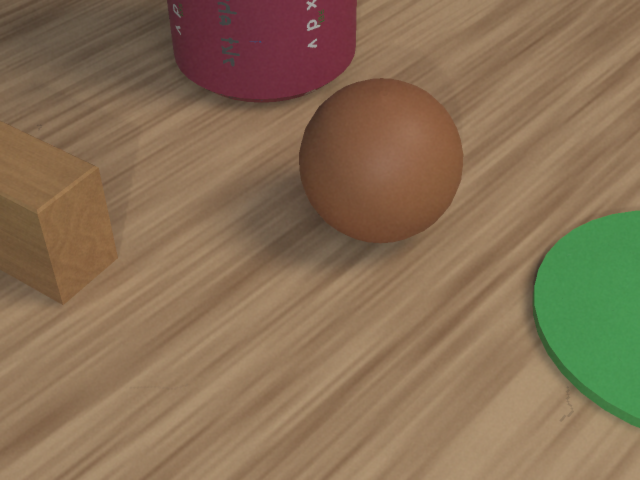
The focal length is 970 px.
- For the spot at column 366, row 376 and the spot at column 286, row 167, which is farther from the camera?
(A) the spot at column 286, row 167 (B) the spot at column 366, row 376
- A
- Can you see whether the spot at column 250, row 44 or the ball at column 381, row 160 is farther from the camera?
(A) the spot at column 250, row 44 (B) the ball at column 381, row 160
- A
- In terms of distance from the camera, by what margin does the spot at column 348, row 65 exceed the spot at column 402, row 231?
(A) 5.6 centimeters (B) 9.1 centimeters (C) 14.7 centimeters (D) 23.9 centimeters
- B
- Quick check: how far is the spot at column 0, row 425 from the ball at column 381, row 160?
(A) 20.4 centimeters (B) 30.6 centimeters (C) 13.7 centimeters (D) 45.7 centimeters
- C
- Can you tell how far the spot at column 63, row 290 is from the camera?
(A) 8.0 centimeters (B) 31.0 centimeters (C) 19.8 centimeters (D) 12.6 centimeters
- B
- depth from camera for the spot at column 0, row 425
(A) 45.4 centimeters (B) 28.0 centimeters
- B
- How distant is the spot at column 63, row 290 from the spot at column 402, row 231?
(A) 67.4 centimeters (B) 11.0 centimeters (C) 36.9 centimeters (D) 20.2 centimeters
- B
- I'm wondering how far the spot at column 348, row 65 is from the spot at column 250, row 44.
(A) 51.3 centimeters (B) 23.7 centimeters (C) 11.0 centimeters (D) 5.1 centimeters
- D
